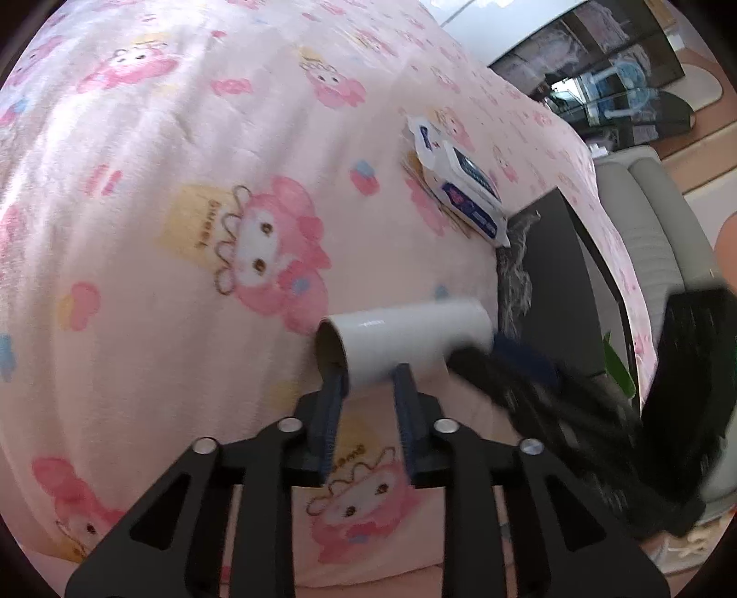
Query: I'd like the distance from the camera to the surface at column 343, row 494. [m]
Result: ~0.123 meters
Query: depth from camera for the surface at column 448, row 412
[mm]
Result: ~180 millimeters
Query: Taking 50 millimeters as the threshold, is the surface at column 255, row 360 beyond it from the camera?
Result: yes
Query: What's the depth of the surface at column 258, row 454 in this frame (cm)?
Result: ~6.3 centimeters
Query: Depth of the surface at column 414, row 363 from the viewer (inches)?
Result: ~5.1 inches
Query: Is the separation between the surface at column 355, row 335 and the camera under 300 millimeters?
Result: yes
